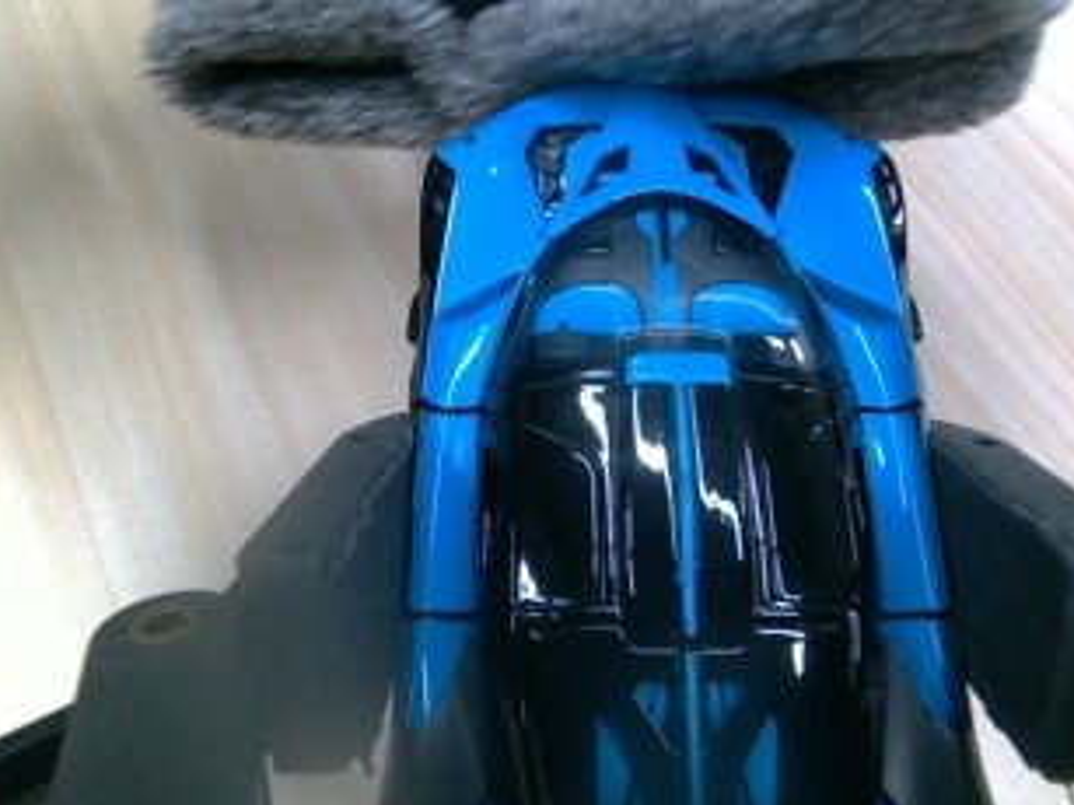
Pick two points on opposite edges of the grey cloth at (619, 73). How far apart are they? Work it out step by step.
True size ≈ 13.4 cm
Edges: (155, 73), (1030, 73)
Size in the image = 1030 - 155 = 875 px
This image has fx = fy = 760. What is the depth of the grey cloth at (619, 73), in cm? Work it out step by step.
Depth = focal length × true size / size in the image = 760 × 13.4 / 875 = 11.6 cm
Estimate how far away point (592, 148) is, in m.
0.095
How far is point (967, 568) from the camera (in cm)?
7.9
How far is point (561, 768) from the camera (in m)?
0.074
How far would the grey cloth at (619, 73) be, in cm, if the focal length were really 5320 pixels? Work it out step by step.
Depth = focal length × true size / size in the image = 5320 × 13.4 / 875 = 81.5 cm
